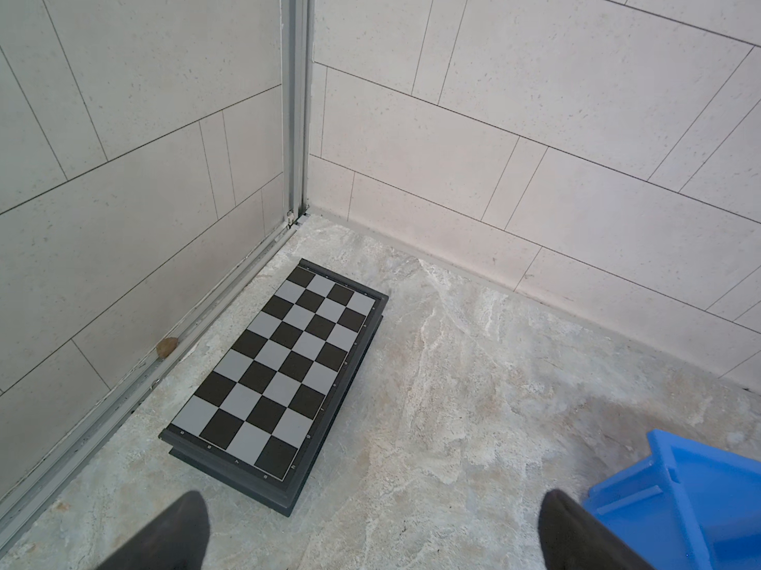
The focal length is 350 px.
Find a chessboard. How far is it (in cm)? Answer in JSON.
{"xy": [249, 428], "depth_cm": 29.9}
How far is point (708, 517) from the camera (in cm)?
34.4
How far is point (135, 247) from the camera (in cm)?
34.4
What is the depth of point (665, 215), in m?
0.419
